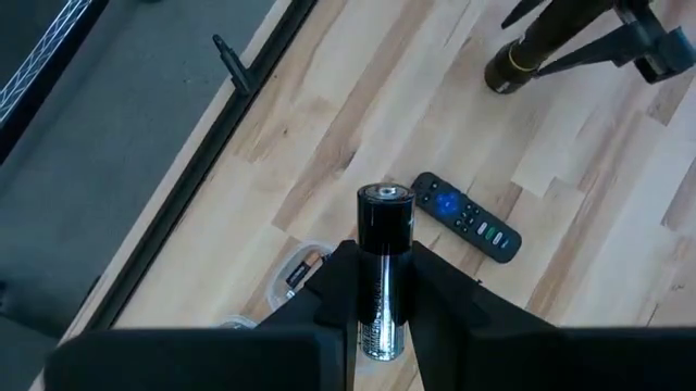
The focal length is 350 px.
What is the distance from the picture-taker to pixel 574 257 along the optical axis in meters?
0.41

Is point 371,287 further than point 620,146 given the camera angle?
No

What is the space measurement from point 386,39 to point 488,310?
1.414 feet

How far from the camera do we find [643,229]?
412mm

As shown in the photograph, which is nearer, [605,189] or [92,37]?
[605,189]

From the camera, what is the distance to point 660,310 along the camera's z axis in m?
0.41

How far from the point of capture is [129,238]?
0.42 m

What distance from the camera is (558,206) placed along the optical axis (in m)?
0.42

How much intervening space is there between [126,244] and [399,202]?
0.44 meters

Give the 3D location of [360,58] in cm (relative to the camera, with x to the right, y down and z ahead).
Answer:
(1.2, -17.5, 43.7)

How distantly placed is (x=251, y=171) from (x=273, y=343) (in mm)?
415

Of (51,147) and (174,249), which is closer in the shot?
(174,249)

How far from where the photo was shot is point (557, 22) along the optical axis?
0.988 feet

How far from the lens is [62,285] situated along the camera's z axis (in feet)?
3.63

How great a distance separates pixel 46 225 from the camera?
1.14 meters

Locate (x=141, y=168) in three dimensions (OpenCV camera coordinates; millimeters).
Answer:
(-695, -99, 1164)

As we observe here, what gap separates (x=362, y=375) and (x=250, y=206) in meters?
0.24

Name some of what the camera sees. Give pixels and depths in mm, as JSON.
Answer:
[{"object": "black battery", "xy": [384, 261], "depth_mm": 88}]
